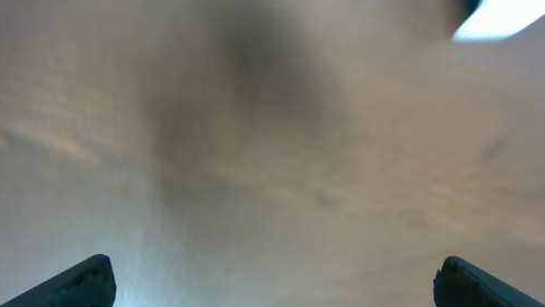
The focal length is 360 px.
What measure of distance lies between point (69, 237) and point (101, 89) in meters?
0.10

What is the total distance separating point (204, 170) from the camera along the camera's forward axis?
26.6 centimetres

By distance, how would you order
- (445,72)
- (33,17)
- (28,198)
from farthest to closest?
(445,72) → (33,17) → (28,198)

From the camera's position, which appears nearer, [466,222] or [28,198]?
[28,198]

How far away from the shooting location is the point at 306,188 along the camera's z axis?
0.28m

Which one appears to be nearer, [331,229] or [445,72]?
[331,229]

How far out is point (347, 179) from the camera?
295 mm

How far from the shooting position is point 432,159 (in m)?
0.32

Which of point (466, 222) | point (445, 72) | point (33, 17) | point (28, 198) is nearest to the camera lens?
point (28, 198)

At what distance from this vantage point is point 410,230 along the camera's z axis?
0.989ft

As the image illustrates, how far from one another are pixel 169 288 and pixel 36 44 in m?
0.20

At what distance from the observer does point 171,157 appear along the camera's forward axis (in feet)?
0.86

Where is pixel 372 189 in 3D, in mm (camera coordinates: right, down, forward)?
(84, 30, 299)

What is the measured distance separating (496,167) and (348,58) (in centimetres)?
17.6

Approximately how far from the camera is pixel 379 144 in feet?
1.01

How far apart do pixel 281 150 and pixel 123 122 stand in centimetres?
11.9

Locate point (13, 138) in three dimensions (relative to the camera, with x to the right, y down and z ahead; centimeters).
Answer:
(-17.3, -1.0, 23.7)

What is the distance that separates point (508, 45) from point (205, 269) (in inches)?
14.63

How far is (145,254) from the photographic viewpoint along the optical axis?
245mm

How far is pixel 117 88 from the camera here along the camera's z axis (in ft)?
0.85

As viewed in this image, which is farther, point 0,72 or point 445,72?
point 445,72

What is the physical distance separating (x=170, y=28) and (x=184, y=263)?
17.9cm

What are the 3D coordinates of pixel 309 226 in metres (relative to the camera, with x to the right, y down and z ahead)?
(0.029, 0.057, 0.279)
